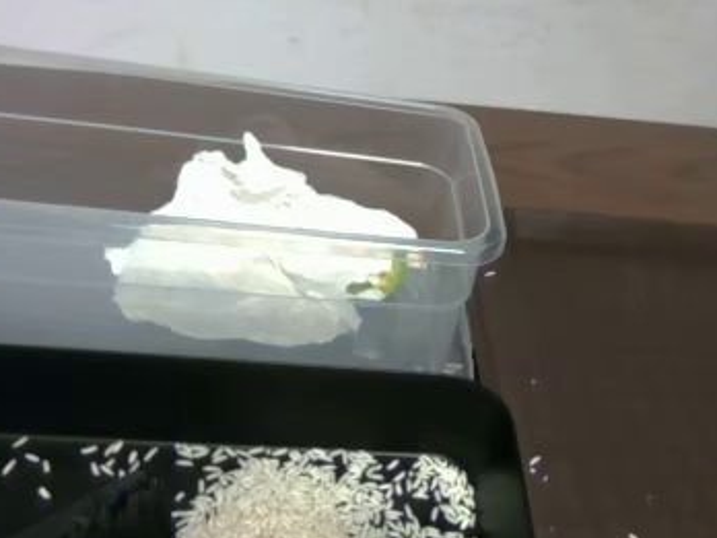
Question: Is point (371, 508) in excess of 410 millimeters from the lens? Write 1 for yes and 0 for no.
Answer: 0

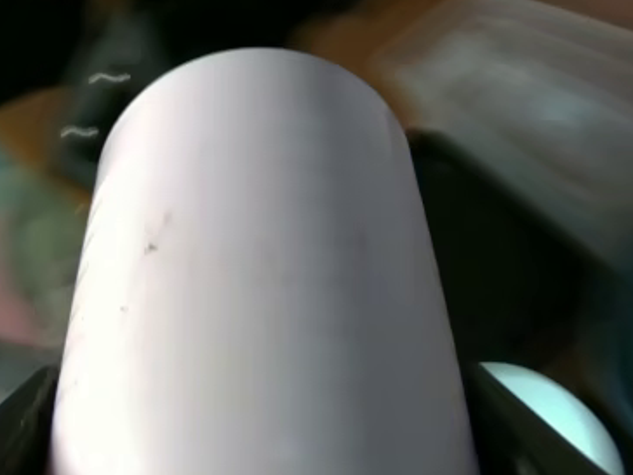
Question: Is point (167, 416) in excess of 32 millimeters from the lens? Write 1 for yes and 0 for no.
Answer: 1

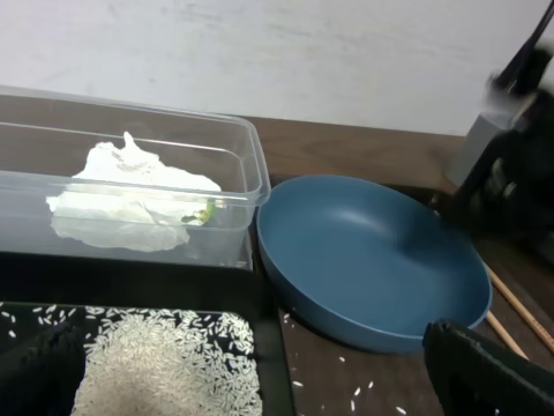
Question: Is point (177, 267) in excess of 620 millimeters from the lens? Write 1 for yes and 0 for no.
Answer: 0

